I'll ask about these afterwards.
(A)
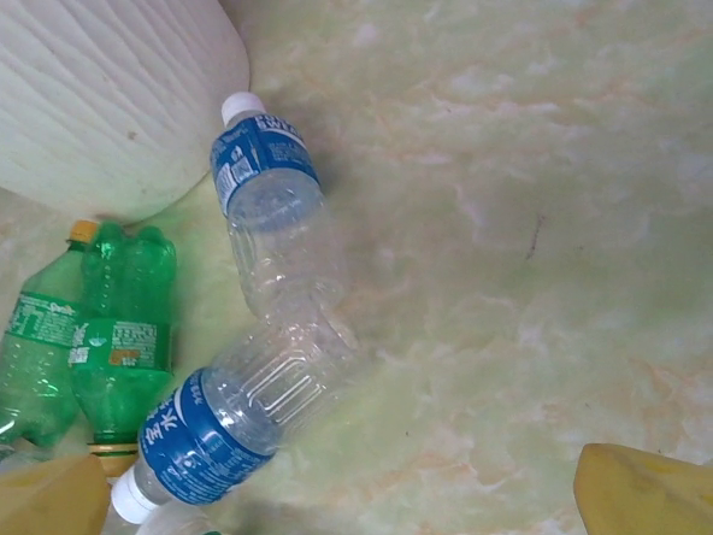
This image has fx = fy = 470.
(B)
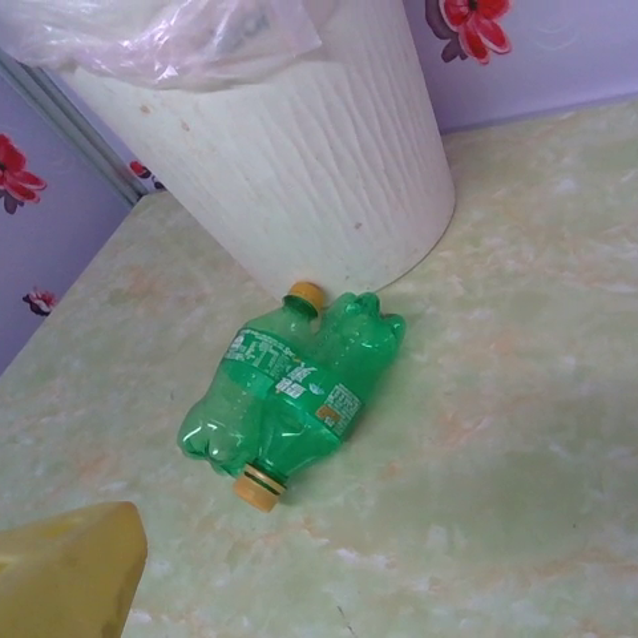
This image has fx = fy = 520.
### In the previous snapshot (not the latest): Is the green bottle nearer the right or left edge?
left

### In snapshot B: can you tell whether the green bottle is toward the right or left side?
left

